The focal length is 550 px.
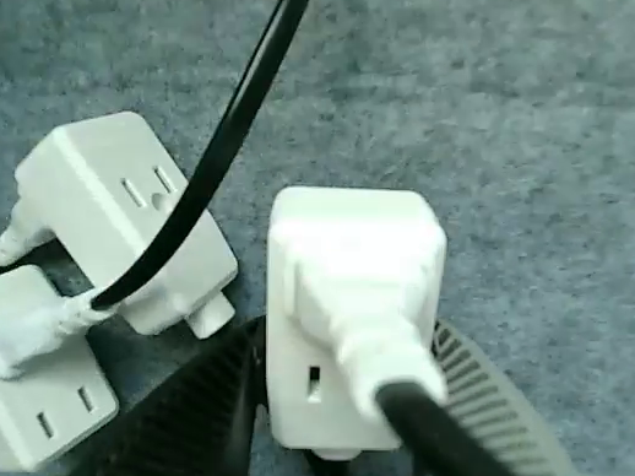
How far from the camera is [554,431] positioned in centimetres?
14.0

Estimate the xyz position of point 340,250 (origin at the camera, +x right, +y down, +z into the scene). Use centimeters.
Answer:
(0.4, 0.2, 9.3)

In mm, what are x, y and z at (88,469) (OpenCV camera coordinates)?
(-34, 35, 82)

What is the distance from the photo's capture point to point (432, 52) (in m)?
0.12

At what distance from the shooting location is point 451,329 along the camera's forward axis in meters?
0.12

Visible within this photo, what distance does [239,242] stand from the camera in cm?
14.4

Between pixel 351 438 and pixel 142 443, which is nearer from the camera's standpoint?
pixel 142 443

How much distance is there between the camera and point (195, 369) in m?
0.11

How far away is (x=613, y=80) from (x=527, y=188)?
2.8 cm

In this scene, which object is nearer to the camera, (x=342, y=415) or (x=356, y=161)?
(x=342, y=415)

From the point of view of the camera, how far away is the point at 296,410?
0.11 meters

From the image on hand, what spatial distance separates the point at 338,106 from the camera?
0.432 ft

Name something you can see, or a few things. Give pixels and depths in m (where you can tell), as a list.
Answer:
- corded plug (361, 330)
- white outlet socket (353, 249): 0.093 m

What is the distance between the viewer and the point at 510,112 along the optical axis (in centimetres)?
12.5

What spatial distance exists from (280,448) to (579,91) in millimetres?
120

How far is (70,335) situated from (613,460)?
0.455ft

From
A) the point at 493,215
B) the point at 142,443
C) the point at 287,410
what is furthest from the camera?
the point at 493,215

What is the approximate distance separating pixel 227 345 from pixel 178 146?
0.179 ft
